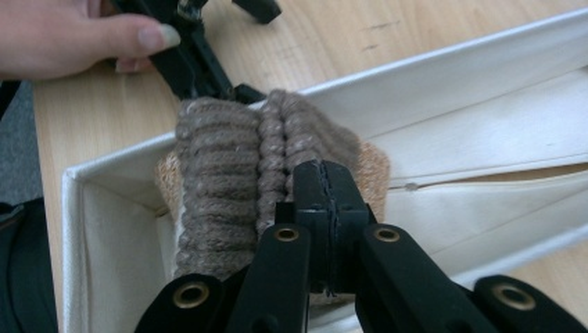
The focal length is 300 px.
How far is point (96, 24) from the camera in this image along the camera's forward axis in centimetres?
17.8

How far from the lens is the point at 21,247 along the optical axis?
0.288 metres

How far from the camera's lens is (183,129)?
0.432 ft

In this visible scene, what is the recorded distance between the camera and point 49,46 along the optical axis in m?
0.185

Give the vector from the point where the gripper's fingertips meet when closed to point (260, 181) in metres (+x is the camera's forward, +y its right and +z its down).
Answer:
(0.010, -0.022, 0.000)

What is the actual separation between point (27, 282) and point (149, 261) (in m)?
0.165

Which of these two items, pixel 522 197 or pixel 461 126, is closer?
pixel 522 197

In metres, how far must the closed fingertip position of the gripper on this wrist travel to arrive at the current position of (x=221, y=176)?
0.044

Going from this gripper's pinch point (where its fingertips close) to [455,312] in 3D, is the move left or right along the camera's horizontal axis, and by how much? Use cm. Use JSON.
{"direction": "right", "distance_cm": 1.7}

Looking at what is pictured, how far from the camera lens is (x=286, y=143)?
13.7 centimetres

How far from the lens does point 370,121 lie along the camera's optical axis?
0.210 metres

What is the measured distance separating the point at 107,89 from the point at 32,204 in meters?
0.229

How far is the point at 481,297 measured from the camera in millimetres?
54

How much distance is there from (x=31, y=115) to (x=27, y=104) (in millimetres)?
45

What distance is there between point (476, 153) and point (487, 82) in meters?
0.054

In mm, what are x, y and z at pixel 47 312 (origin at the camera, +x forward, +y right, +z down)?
(250, -205, 122)

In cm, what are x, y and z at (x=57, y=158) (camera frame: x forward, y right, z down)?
(23.8, -18.8, -0.6)

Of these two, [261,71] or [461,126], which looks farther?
[261,71]

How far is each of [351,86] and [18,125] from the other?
1.187 metres

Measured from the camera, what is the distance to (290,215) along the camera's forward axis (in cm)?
8.7

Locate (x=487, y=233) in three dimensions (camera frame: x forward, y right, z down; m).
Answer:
(0.217, 0.141, 0.049)

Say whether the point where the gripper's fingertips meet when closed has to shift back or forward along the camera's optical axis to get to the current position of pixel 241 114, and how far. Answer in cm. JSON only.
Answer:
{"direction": "forward", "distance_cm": 2.6}

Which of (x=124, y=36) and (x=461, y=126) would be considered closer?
(x=124, y=36)

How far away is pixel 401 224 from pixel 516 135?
12.3 cm

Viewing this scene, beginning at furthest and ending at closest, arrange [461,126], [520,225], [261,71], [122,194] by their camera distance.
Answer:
[261,71] > [461,126] > [520,225] > [122,194]

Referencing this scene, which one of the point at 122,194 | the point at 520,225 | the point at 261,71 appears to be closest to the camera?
the point at 122,194

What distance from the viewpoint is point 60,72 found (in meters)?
0.203
